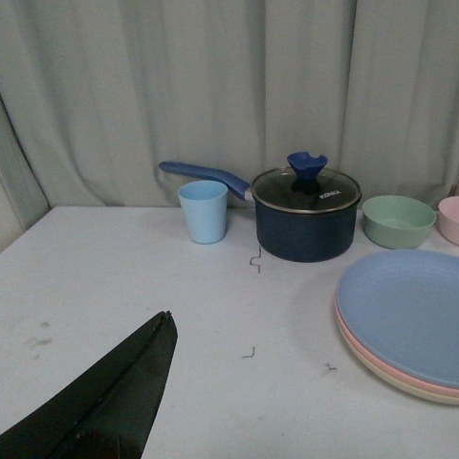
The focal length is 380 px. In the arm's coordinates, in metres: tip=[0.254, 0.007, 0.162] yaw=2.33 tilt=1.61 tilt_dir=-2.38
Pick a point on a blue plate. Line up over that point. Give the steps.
Blue plate: at (418, 306)
Where the gripper would land: below the image
Offset right in the image ≈ 0.165 m
Offset up in the image ≈ 0.297 m
Image right, in the arm's axes = (cos(yaw), sin(yaw)) = (cos(2.33), sin(2.33)) = (-0.688, 0.725)
Image up, in the arm's axes = (-sin(yaw), cos(yaw)) = (-0.725, -0.688)
Move = offset right · image right + offset up · image up = 0.165 · (-0.688, 0.725) + 0.297 · (-0.725, -0.688) = (-0.329, -0.085) m
New position = tip + move = (0.254, 0.007) + (-0.329, -0.085) = (-0.075, -0.078) m
Distance to move = √((-0.329)² + (-0.085)²) = 0.340 m
Lined up before moving (within 0.02 m)? 0.340 ≥ 0.02, so no
